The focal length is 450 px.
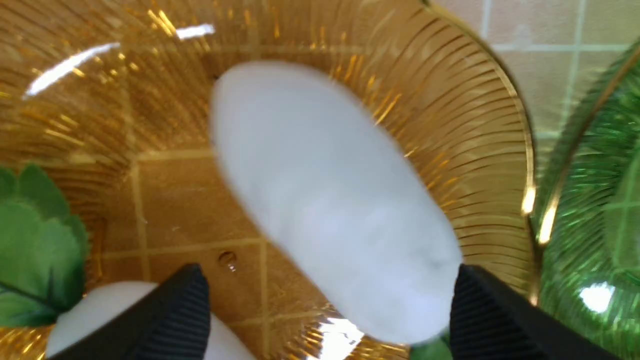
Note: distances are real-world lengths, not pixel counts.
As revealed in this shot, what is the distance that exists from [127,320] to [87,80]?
0.111m

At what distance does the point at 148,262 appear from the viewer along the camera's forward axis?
0.638ft

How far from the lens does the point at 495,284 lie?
103mm

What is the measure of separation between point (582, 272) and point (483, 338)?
7.53 inches

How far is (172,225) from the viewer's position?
193 millimetres

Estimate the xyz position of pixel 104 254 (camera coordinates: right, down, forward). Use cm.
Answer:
(-9.0, 2.8, 18.8)

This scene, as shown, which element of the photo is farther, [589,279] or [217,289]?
[589,279]

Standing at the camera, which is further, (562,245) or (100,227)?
(562,245)

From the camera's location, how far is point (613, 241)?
26.1 cm

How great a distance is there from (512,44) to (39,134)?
7.76 inches

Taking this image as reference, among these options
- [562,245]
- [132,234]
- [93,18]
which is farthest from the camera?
[562,245]

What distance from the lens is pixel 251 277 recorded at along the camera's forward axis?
8.17 inches

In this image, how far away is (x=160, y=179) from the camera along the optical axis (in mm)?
186

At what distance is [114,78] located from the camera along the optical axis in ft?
0.546

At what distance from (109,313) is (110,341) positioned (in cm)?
8.1

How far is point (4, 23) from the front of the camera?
0.149 meters

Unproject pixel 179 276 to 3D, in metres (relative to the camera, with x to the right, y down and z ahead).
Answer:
(-0.033, 0.021, 0.106)

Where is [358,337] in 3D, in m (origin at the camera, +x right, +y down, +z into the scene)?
(0.019, 0.079, 0.235)

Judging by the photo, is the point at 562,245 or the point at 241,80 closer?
the point at 241,80

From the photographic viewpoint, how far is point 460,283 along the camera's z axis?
113mm

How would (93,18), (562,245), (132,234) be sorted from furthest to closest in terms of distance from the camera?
(562,245)
(132,234)
(93,18)

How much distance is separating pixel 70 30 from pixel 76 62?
0.011m

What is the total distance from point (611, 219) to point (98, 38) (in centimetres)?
27.0
